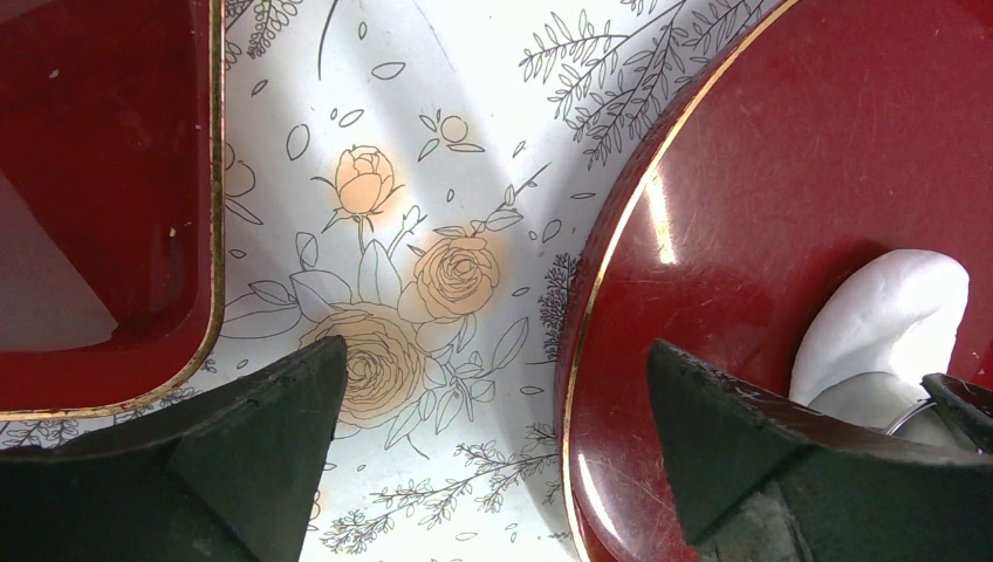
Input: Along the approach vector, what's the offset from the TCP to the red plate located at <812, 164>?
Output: It's 7.2 cm.
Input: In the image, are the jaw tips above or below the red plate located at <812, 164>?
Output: In the image, the jaw tips are below the red plate located at <812, 164>.
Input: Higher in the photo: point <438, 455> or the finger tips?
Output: The finger tips are higher in the photo.
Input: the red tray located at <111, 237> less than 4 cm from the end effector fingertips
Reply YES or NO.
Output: NO.
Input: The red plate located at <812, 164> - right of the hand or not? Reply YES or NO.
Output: YES.
